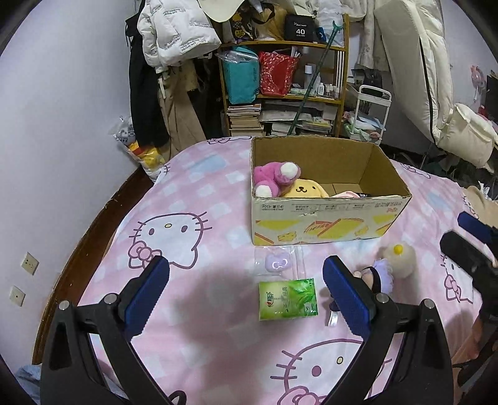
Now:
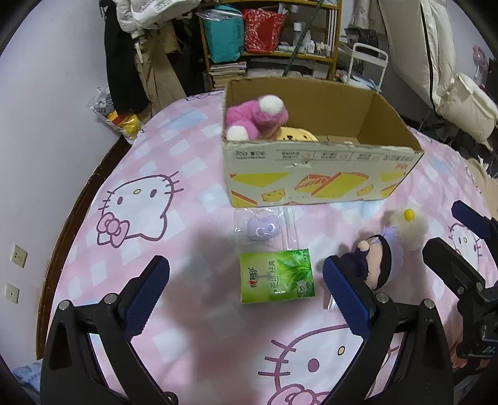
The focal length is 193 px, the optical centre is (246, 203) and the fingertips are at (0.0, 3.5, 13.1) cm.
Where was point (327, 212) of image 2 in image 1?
[329, 250]
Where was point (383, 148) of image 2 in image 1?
[374, 198]
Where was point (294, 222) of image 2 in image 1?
[302, 258]
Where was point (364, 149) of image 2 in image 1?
[358, 201]
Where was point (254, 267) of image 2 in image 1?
[271, 292]
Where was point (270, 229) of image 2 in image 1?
[283, 263]
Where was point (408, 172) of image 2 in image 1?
[398, 213]
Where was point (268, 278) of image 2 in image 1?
[281, 300]
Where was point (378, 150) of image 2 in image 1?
[370, 200]
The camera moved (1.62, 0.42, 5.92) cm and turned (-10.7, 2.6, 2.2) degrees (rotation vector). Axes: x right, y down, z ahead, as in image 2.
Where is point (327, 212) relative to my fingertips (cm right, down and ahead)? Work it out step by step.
Same point in image 1: (329, 250)
Lens distortion: small
Without the rotation = (329, 250) rotated by (10.7, -2.6, -2.2) degrees = (318, 210)
Shift in x = 318 - 327 = -9 px, too small to triangulate
Depth by eye ≈ 24.2 cm
Right of the camera ≈ 10.8 cm
Down from the camera ≈ 1.3 cm
From the fingertips = (right, down, depth) - fingertips = (10.8, 1.3, 24.2) - (0.0, 3.5, 13.1) = (10.8, -2.2, 11.1) cm
If I closed now, would that point be between the fingertips? no
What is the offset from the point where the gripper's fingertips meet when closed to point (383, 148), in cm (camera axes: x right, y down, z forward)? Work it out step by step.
Same point in image 1: (374, 198)
Lens distortion: too large to triangulate
Depth by eye ≈ 15.3 cm
Right of the camera ≈ 14.0 cm
Down from the camera ≈ -5.5 cm
From the fingertips = (right, down, depth) - fingertips = (14.0, -5.5, 15.3) - (0.0, 3.5, 13.1) = (14.0, -9.0, 2.2) cm
If I closed now, would that point be between the fingertips? no
